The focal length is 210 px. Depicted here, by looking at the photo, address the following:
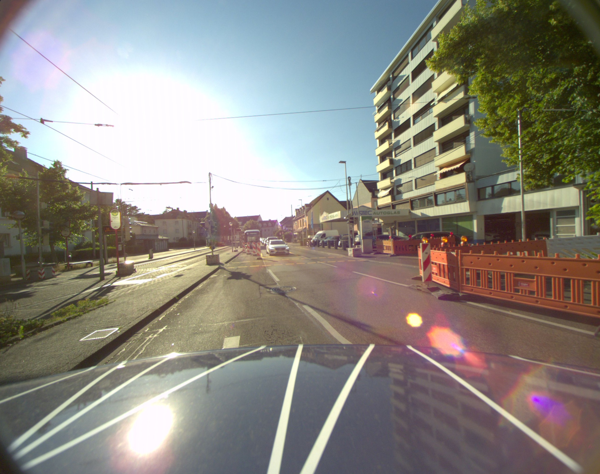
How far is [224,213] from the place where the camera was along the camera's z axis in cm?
7641

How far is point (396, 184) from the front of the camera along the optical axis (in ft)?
97.5

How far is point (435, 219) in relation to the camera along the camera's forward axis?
23.7 meters

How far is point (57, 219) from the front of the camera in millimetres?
13252

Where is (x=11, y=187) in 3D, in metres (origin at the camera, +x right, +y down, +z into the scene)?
(-18.09, -3.23, 13.15)

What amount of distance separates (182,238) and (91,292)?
243 ft

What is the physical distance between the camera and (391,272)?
937cm

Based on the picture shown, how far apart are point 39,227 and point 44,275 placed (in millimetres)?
3912

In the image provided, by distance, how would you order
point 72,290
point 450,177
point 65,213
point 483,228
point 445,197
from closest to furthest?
point 72,290, point 65,213, point 483,228, point 450,177, point 445,197

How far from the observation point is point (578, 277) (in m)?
3.34

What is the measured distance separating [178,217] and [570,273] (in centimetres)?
8734

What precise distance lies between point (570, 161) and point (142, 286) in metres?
17.4

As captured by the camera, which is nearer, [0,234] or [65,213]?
[65,213]

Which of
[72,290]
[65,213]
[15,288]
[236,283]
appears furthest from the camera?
[65,213]

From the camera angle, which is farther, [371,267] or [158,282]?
[371,267]

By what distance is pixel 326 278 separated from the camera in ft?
27.3

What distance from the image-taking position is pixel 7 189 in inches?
510

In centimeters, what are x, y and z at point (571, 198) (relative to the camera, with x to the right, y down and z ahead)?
(1723, -261, 1342)

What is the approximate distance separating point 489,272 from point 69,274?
21.5 meters

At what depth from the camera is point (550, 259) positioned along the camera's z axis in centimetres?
859

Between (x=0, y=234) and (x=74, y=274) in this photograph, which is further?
(x=0, y=234)

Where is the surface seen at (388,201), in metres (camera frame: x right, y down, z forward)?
(12.77, -5.54, 30.70)

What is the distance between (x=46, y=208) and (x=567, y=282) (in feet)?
68.9
